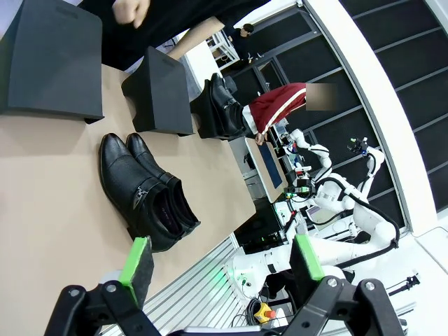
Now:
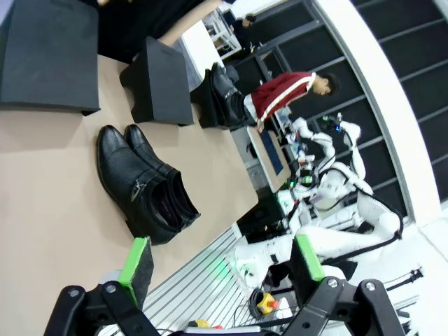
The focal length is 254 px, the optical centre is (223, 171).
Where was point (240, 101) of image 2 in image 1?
[239, 112]
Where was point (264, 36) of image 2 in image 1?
[262, 47]
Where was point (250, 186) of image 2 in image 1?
[248, 196]
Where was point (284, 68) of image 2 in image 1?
[282, 79]
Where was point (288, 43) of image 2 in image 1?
[286, 54]
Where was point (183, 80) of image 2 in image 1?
[183, 91]
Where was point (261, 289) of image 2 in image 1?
[258, 299]
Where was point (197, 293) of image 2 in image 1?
[195, 301]
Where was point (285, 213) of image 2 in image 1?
[283, 224]
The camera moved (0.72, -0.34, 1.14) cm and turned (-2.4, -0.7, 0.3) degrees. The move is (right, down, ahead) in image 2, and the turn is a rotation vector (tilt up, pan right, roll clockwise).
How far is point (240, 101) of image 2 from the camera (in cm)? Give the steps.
Match in image 1: (239, 112)
Lens distortion: small
With the camera's turn undone = (239, 112) rotated by (2.4, 0.7, -0.3) degrees = (242, 101)
Parallax in x = 242 - 240 = 2 px, too small to triangulate
Depth ≈ 102.3 cm
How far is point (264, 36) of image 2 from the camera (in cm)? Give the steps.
Match in image 1: (262, 47)
Lens distortion: too large to triangulate
Depth ≈ 440.0 cm
